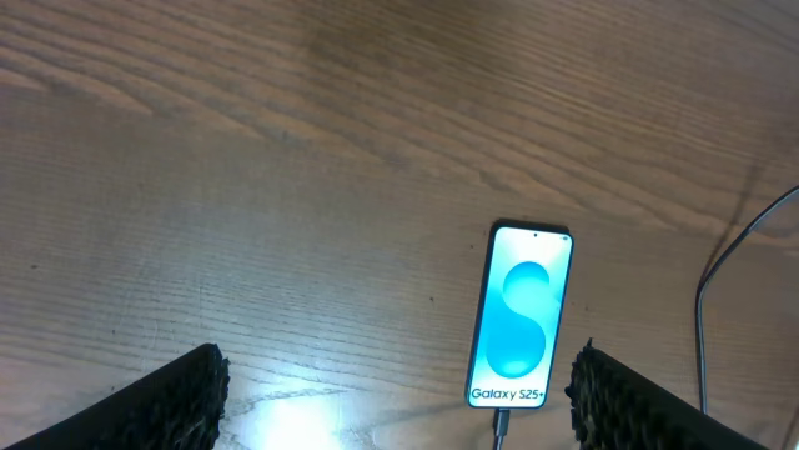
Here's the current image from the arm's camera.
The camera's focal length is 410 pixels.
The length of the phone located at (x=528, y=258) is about 160mm.
